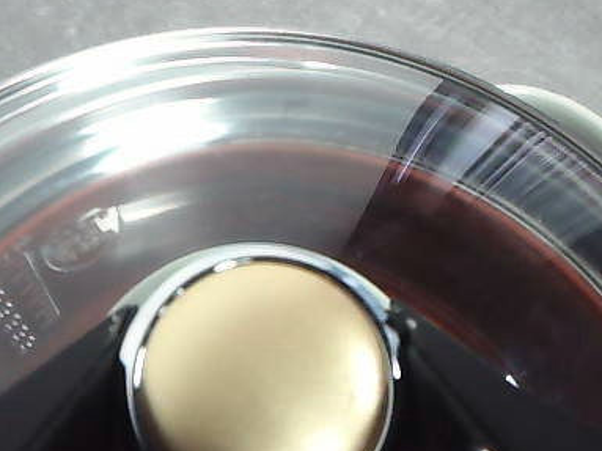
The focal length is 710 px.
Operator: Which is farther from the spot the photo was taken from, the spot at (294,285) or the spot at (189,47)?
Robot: the spot at (189,47)
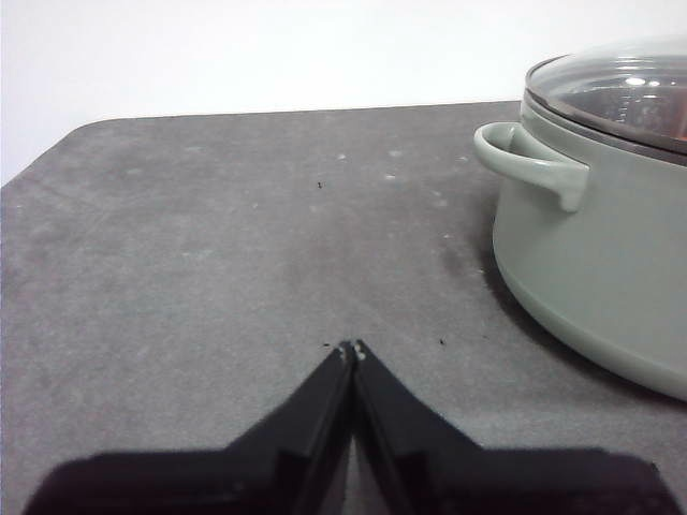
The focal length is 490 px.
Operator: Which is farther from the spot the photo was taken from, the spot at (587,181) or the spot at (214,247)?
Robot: the spot at (214,247)
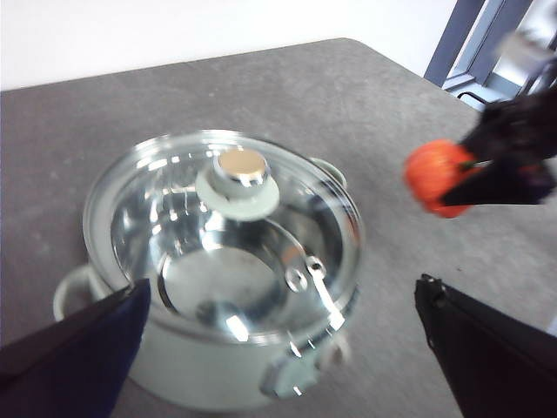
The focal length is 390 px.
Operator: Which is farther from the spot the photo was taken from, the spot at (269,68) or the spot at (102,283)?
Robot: the spot at (269,68)
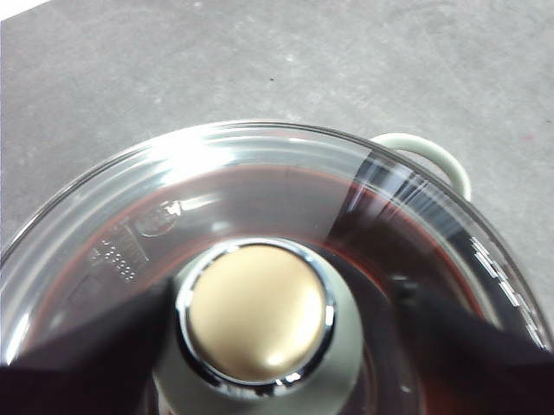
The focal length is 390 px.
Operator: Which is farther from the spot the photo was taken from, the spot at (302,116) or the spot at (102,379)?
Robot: the spot at (302,116)
